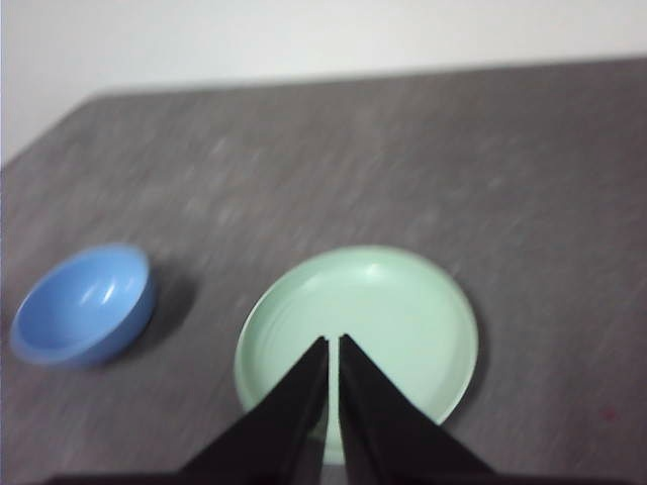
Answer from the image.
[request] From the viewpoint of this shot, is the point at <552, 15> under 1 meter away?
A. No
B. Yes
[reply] B
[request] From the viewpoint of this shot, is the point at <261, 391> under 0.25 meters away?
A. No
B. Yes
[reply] A
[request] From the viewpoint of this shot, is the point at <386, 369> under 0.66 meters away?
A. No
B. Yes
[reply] B
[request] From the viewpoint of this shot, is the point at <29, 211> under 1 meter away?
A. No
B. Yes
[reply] B
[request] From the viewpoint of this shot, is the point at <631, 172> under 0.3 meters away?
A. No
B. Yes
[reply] A
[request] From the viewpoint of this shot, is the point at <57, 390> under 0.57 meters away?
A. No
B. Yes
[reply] B
